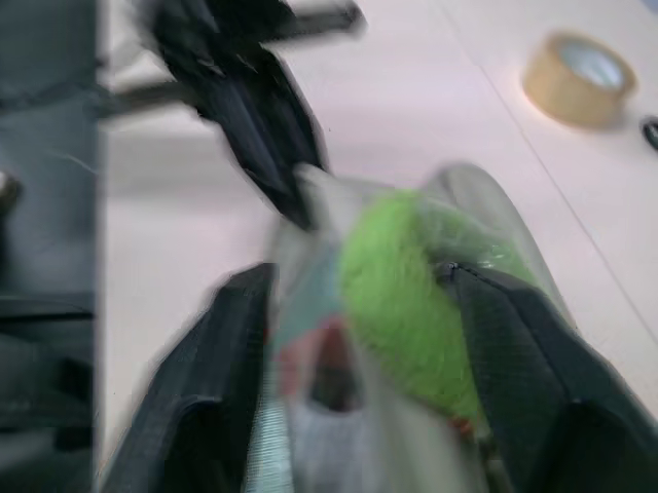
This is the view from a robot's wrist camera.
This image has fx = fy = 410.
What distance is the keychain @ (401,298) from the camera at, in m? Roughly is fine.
Approximately 0.10 m.
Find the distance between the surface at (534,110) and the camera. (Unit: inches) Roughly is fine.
Approximately 18 in.
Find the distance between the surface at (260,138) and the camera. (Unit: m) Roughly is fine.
Approximately 0.15 m.
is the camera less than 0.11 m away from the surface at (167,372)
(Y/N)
Y.
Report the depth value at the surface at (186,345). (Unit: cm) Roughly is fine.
Approximately 7 cm.
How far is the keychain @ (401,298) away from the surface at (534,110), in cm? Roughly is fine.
Approximately 46 cm.
